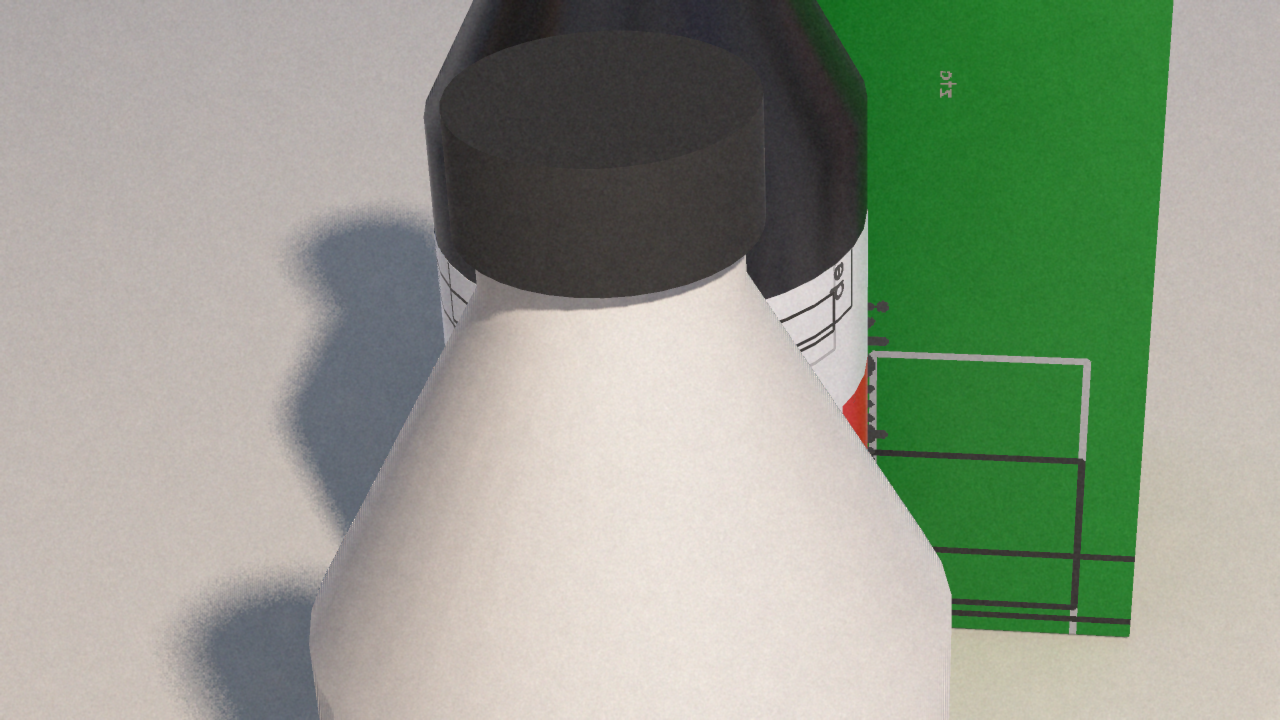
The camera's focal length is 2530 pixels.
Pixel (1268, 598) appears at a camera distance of forty-eight centimetres.
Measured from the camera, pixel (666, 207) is twenty-two centimetres away.
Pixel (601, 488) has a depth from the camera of twenty-three centimetres.
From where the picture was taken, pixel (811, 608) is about twenty-four centimetres away.
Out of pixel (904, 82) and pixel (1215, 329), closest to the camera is pixel (904, 82).
